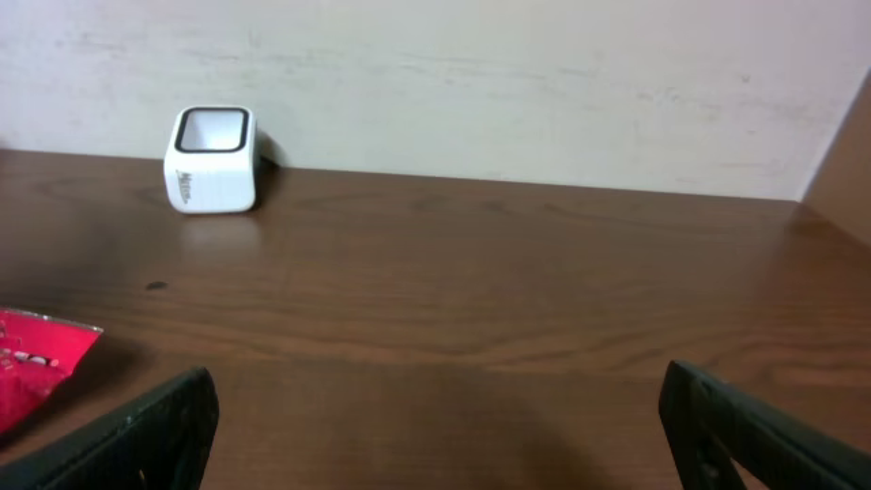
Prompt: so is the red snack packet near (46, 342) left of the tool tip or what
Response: yes

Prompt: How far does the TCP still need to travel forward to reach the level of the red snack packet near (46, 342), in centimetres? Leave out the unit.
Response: 13.4

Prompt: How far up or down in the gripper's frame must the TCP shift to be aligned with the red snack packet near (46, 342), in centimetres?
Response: down by 8.7

